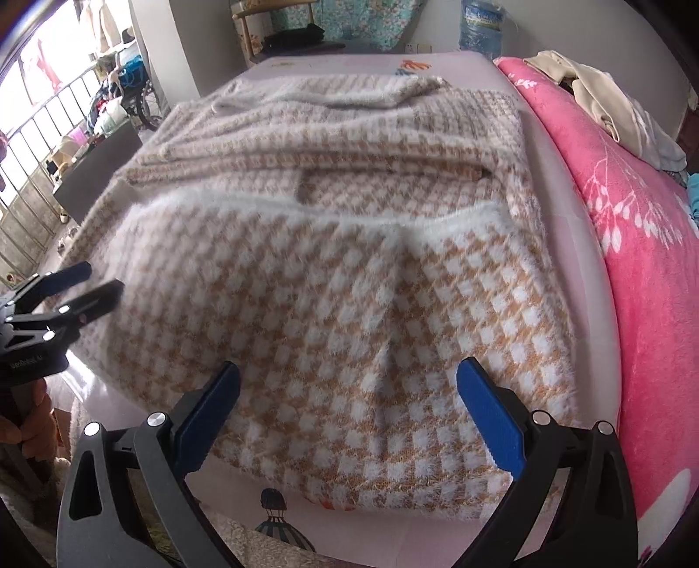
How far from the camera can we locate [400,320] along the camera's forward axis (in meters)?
0.121

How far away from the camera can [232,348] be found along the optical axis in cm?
11.5

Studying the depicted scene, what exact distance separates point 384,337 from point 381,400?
0.027 meters

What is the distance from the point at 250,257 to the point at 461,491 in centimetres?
14.1

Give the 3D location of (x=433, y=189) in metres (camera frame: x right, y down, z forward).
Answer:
(0.056, -0.072, 0.168)

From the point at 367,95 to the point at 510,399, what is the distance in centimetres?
26.0

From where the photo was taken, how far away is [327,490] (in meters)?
0.096

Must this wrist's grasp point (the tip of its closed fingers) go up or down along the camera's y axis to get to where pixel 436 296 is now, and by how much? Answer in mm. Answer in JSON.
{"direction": "up", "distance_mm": 36}

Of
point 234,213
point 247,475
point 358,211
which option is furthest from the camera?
point 358,211

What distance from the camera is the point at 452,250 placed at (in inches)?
4.96

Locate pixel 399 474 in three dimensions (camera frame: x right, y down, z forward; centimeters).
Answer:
(2.1, 7.5, 9.4)

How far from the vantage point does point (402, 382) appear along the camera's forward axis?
0.113m

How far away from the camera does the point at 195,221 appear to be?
12.6cm

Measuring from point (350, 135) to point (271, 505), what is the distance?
0.217 metres

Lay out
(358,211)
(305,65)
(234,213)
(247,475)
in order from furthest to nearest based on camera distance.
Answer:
(305,65) → (358,211) → (234,213) → (247,475)

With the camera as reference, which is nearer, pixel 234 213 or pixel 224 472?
pixel 224 472

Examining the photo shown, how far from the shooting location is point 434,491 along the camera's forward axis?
0.088 m

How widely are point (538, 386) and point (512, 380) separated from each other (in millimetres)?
13

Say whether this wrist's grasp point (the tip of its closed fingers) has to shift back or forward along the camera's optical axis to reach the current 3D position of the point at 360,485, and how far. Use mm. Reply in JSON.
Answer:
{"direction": "back", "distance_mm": 35}

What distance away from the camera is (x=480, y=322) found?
4.41 inches

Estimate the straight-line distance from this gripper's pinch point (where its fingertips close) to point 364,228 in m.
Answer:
0.070

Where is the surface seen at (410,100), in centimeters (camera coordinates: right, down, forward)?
(5.7, -18.5, 20.3)

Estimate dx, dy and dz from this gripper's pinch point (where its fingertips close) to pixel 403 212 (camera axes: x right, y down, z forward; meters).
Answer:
(0.032, -0.088, 0.032)

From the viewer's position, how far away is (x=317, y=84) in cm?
23.3

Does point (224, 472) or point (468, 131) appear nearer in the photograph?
point (224, 472)

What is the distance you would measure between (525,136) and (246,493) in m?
0.356

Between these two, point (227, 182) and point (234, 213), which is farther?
point (227, 182)
